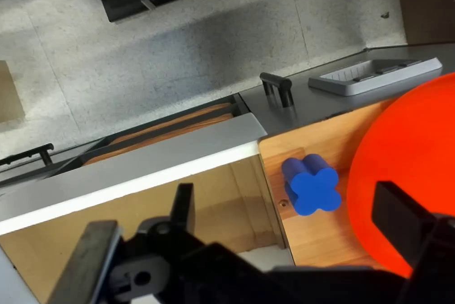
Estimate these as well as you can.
Edge to edge, how wide is the block? (in metres) No need to be exact. Digits only. 0.05
What distance separates the plate from the camera? (in metres) No need to be exact. Digits only. 0.30
